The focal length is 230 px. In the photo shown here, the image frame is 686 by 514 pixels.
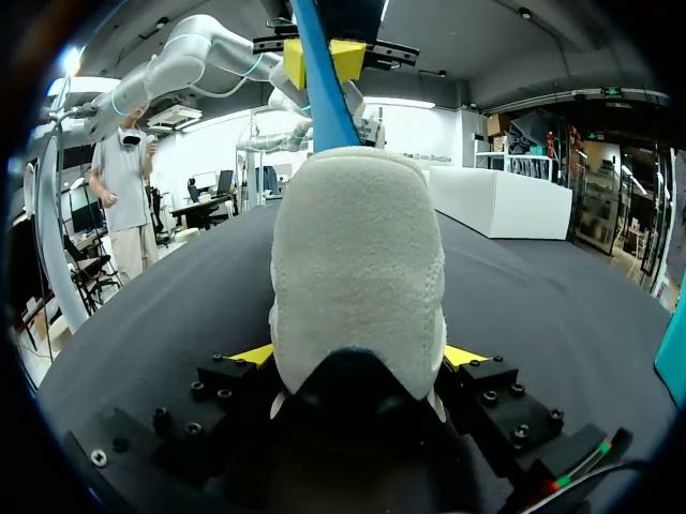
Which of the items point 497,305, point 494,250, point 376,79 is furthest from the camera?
point 376,79

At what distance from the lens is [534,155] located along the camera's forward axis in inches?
89.86

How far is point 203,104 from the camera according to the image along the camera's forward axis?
3113mm

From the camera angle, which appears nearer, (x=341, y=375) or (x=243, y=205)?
(x=341, y=375)

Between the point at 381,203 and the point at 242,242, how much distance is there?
40.7cm

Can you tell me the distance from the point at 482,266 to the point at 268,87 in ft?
16.847

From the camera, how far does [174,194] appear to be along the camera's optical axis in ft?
13.143

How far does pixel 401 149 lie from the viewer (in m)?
4.138

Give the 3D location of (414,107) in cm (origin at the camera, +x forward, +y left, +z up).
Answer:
(381.1, -116.0, 328.5)

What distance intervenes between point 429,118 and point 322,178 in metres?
5.135

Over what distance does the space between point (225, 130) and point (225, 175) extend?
3415 mm

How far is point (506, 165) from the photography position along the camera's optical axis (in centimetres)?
305.6

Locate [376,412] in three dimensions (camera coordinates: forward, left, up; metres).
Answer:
(0.060, -0.006, -0.048)

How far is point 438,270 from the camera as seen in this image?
0.067m

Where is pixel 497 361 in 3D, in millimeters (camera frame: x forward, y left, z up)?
(74, -57, -41)

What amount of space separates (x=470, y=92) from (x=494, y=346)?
5677 millimetres

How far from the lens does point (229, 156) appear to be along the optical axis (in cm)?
402.8

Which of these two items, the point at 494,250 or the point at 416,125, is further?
the point at 416,125

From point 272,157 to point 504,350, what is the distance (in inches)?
192.27

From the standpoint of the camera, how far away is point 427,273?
6.5cm

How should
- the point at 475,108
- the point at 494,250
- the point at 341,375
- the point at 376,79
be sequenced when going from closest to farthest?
the point at 341,375, the point at 494,250, the point at 376,79, the point at 475,108

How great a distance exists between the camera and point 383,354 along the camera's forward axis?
6.3cm
